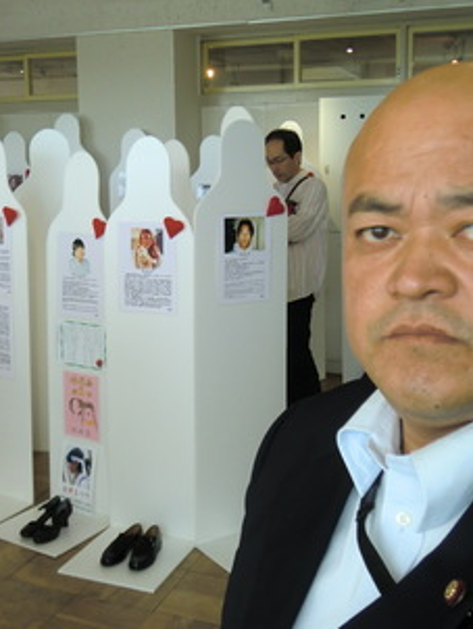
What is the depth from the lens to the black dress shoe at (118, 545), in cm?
305.4
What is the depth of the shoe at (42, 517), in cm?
326.0
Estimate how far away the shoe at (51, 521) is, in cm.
321.6
